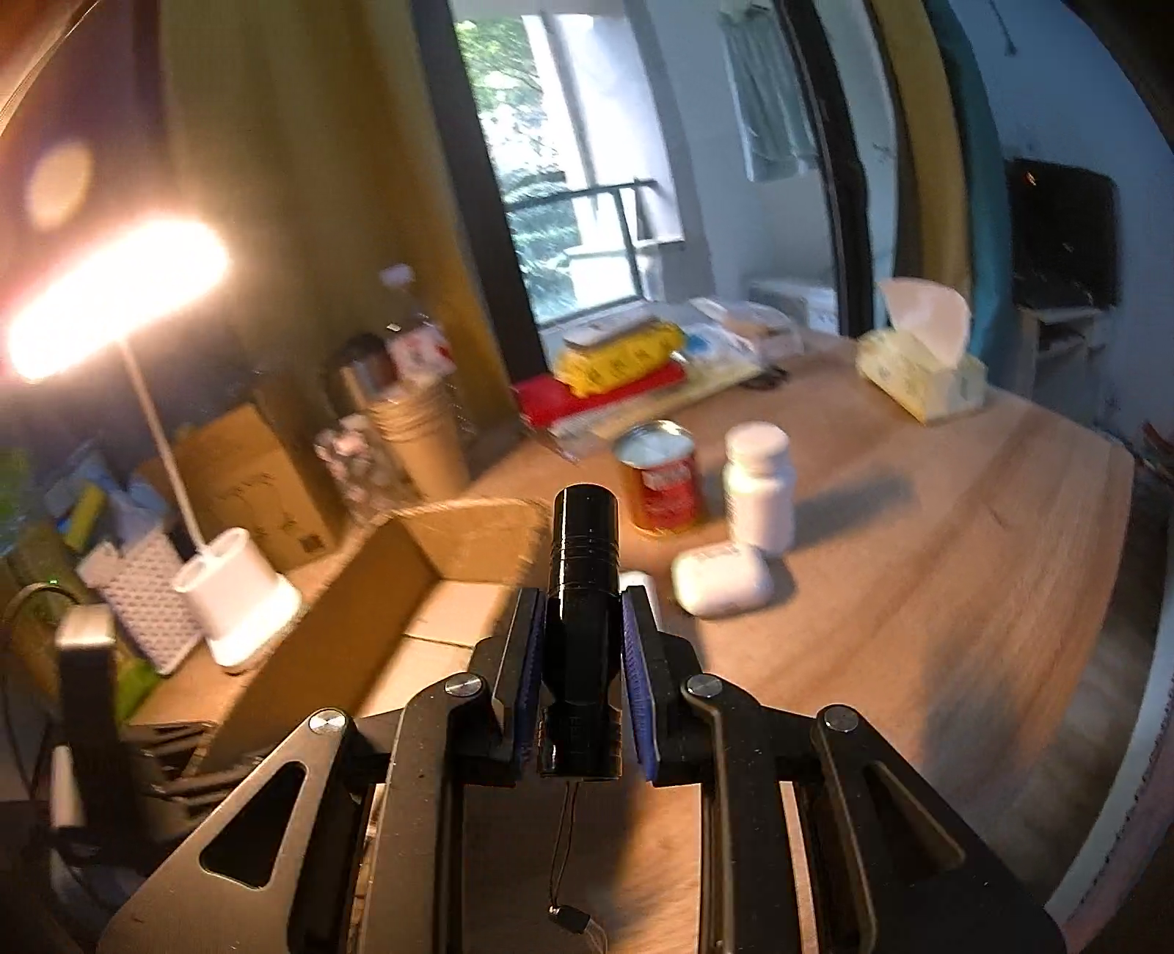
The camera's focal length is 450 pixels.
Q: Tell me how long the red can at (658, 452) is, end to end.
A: About 3.1 inches.
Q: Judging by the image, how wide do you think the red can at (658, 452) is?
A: About 2.0 inches.
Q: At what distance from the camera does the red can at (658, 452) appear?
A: About 11.5 inches.
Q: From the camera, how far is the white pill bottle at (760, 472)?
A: About 9.4 inches.
